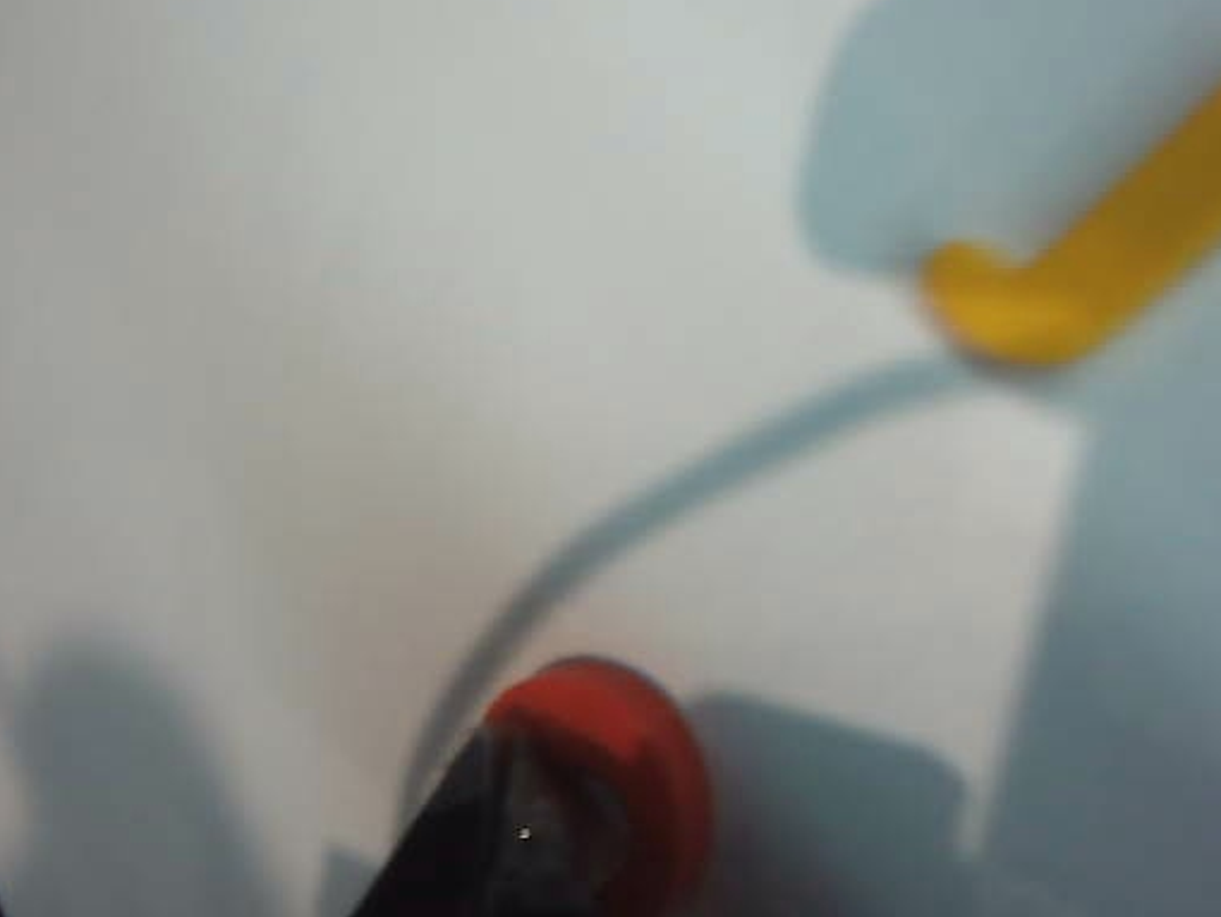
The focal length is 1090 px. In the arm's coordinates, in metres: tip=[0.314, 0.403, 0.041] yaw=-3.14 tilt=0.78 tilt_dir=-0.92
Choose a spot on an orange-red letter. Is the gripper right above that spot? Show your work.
Orange-red letter: at (626, 762)
Going straight down, the gripper lands at: (516, 757)
Offset right in the image ~ 0.012 m
Offset up in the image ~ 0.002 m
Image right, in the arm's axes = (cos(yaw), sin(yaw)) = (cos(-3.14), sin(-3.14)) = (-1.000, -0.002)
Image up, in the arm's axes = (-sin(yaw), cos(yaw)) = (0.002, -1.000)
Move = offset right * image right + offset up * image up = 0.012 * (-1.000, -0.002) + 0.002 * (0.002, -1.000) = (-0.012, -0.002) m
Goal = tip + move = (0.314, 0.403) + (-0.012, -0.002) = (0.302, 0.401) m
Length of the move = sqrt((-0.012)**2 + (-0.002)**2) = 0.012 m
Lined up (within 0.02 m)? 0.012 < 0.02, so yes
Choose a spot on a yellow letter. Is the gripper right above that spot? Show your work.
Yellow letter: at (1152, 228)
Going straight down, the gripper lands at: (516, 757)
Offset right in the image ~ 0.051 m
Offset up in the image ~ 0.045 m
Image right, in the arm's axes = (cos(yaw), sin(yaw)) = (cos(-3.14), sin(-3.14)) = (-1.000, -0.002)
Image up, in the arm's axes = (-sin(yaw), cos(yaw)) = (0.002, -1.000)
Move = offset right * image right + offset up * image up = 0.051 * (-1.000, -0.002) + 0.045 * (0.002, -1.000) = (-0.051, -0.045) m
Goal = tip + move = (0.314, 0.403) + (-0.051, -0.045) = (0.263, 0.358) m
Length of the move = sqrt((-0.051)**2 + (-0.045)**2) = 0.068 m
Lined up (within 0.02 m)? 0.068 >= 0.02, so no
